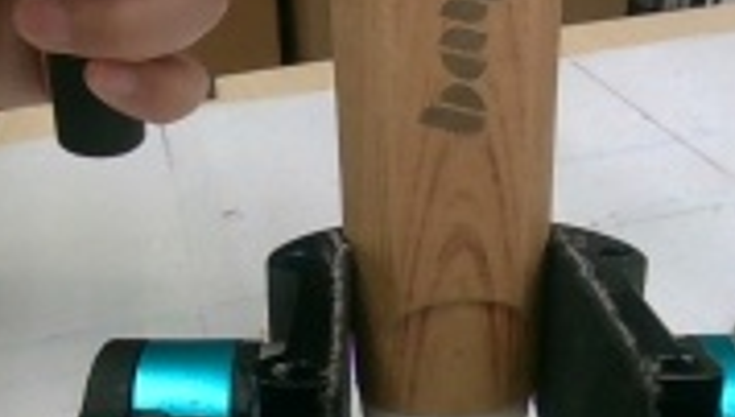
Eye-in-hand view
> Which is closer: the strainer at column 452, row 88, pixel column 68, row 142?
strainer at column 452, row 88
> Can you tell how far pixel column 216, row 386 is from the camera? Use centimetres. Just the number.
6.9
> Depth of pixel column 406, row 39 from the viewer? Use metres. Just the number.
0.081
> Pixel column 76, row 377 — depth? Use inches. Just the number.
12.5
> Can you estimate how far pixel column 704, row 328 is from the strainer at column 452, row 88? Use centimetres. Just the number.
27.4
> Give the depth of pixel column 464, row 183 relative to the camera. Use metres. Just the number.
0.085
